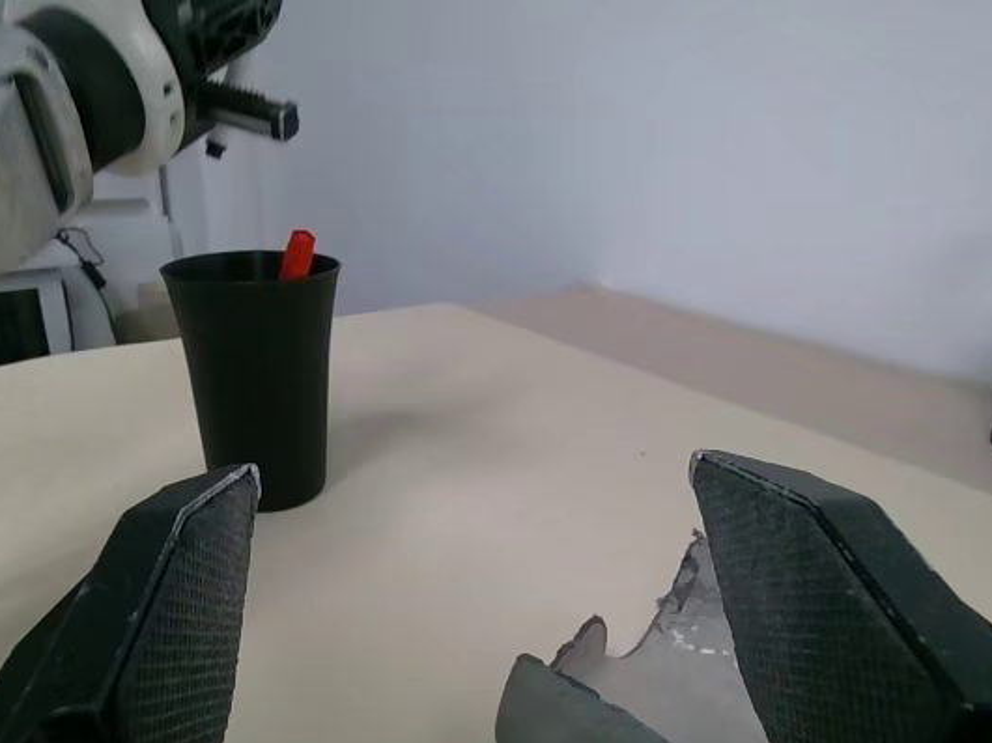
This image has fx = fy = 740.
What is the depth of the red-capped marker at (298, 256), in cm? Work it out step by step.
Real span ≈ 2.3 cm
Edges: (292, 281), (305, 230)
Span in pixels = sqrt((305 - 292)^2 + (281 - 230)^2) = 53 px
Distance from the camera = focal length * real span / span in pixels = 740 * 2.3 / 53 = 32.1 cm
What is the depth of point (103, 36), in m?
0.23
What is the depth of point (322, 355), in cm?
35.6
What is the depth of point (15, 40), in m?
0.21
